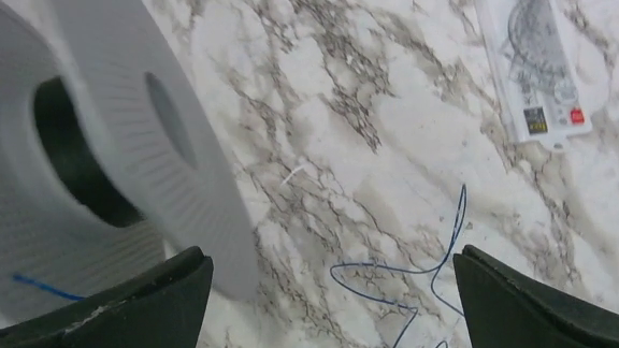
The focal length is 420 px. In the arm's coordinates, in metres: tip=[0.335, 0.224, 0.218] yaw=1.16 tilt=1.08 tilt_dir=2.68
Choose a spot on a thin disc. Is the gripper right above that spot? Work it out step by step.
Thin disc: at (148, 133)
Spot straight below the gripper: (319, 276)
Gap right in the image ≈ -0.070 m
Gap up in the image ≈ 0.048 m
Image right, in the arm's axes = (cos(yaw), sin(yaw)) = (cos(1.16), sin(1.16)) = (0.399, 0.917)
Image up, in the arm's axes = (-sin(yaw), cos(yaw)) = (-0.917, 0.399)
Move = gap right × image right + gap up × image up = -0.070 × (0.399, 0.917) + 0.048 × (-0.917, 0.399) = (-0.072, -0.045) m
Target = tip + move = (0.335, 0.224) + (-0.072, -0.045) = (0.263, 0.179) m
Length of the move = √((-0.072)² + (-0.045)²) = 0.085 m
Lined up (within 0.02 m)? 0.085 ≥ 0.02, so no
